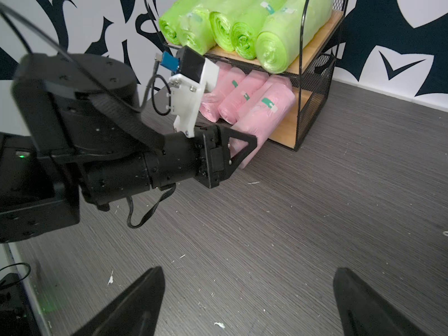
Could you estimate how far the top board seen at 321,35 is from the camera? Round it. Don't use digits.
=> eleven inches
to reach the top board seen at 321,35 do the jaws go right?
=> yep
